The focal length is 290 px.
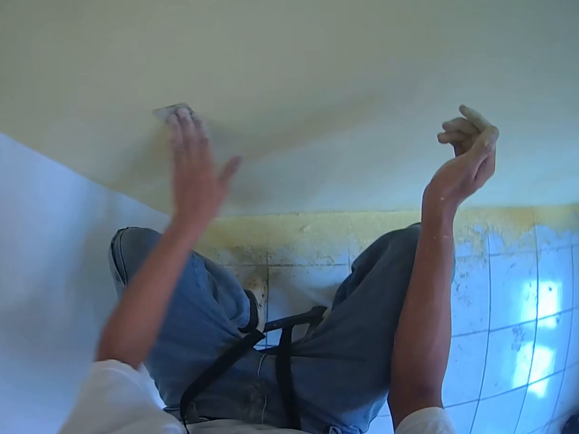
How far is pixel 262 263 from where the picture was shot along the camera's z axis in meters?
1.065

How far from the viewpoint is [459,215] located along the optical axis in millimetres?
1010

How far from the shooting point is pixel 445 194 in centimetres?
31.2

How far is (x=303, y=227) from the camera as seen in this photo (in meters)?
1.078

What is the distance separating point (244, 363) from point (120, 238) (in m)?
0.328

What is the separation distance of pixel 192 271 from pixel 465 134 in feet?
1.707

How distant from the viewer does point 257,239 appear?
42.53 inches

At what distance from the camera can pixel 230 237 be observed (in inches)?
43.33

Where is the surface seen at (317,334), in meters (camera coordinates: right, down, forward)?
(0.052, 0.197, 0.463)

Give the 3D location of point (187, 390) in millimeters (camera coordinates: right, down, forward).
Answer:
(-161, 295, 403)

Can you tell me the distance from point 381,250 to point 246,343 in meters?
0.272

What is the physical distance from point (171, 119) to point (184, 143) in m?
0.045

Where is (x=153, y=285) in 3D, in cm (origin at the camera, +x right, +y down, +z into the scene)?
(-19.5, 10.0, 38.0)

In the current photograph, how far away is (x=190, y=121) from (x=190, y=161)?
0.066 m

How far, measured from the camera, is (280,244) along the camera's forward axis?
106.9 centimetres

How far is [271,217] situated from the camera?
3.625 ft

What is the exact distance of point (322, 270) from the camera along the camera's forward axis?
1.037 m

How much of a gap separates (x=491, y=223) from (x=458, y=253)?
210 millimetres
